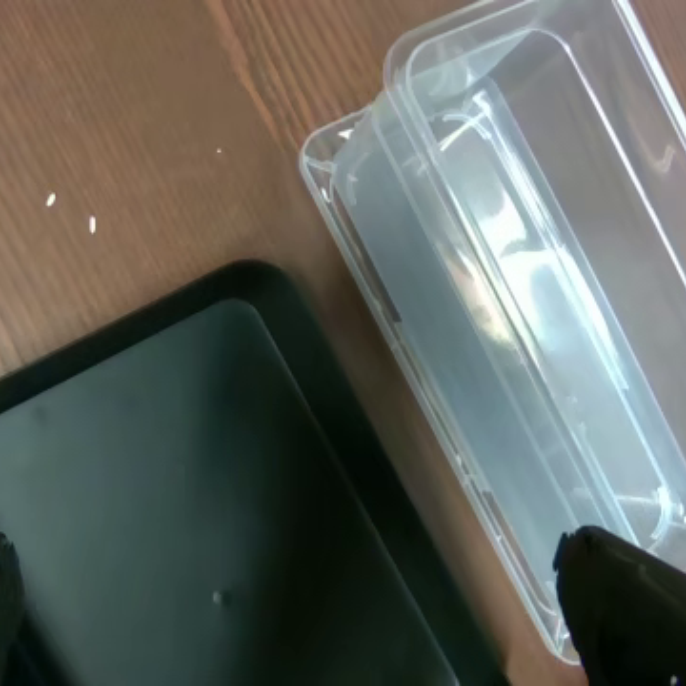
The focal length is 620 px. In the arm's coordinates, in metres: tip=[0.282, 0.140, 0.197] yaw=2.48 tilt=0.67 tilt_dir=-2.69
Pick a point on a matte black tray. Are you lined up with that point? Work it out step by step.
Matte black tray: at (168, 458)
Going straight down, the gripper lands at: (136, 471)
Gap right in the picture: about 0.015 m
Gap up in the picture: about 0.005 m
Picture right, in the arm's axes = (cos(yaw), sin(yaw)) = (cos(2.48), sin(2.48)) = (-0.789, 0.614)
Picture up, in the arm's axes = (-sin(yaw), cos(yaw)) = (-0.614, -0.789)
Move = gap right * picture right + gap up * picture up = 0.015 * (-0.789, 0.614) + 0.005 * (-0.614, -0.789) = (-0.015, 0.005) m
Goal = tip + move = (0.282, 0.140) + (-0.015, 0.005) = (0.267, 0.145) m
Distance to move = sqrt((-0.015)^2 + 0.005^2) = 0.016 m
Lined up (within 0.02 m)? 0.016 < 0.02, so yes
